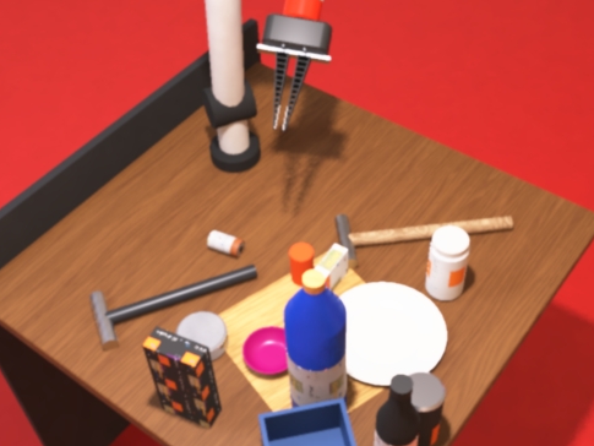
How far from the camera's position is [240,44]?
57.43 inches

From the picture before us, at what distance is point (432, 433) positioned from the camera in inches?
48.52

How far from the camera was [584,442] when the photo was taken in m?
2.088

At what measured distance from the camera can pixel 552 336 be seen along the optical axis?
230.4 cm

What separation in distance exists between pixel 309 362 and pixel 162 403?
0.286 m

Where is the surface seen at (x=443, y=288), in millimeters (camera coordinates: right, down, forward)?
(248, 111, 1416)

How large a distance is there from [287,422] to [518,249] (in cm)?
55.6

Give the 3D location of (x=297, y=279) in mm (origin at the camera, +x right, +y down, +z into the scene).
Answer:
(0, 100, 1469)

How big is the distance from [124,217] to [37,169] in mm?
1351

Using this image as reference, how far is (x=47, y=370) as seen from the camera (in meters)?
1.782

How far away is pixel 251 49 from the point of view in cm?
187.9

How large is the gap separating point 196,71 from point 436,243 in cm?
68.0

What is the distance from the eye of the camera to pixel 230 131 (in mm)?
1621

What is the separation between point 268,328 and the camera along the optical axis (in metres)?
1.395

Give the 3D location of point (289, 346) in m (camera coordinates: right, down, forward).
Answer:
(-0.010, 0.172, 1.170)

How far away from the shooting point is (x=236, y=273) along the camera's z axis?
1.473 meters
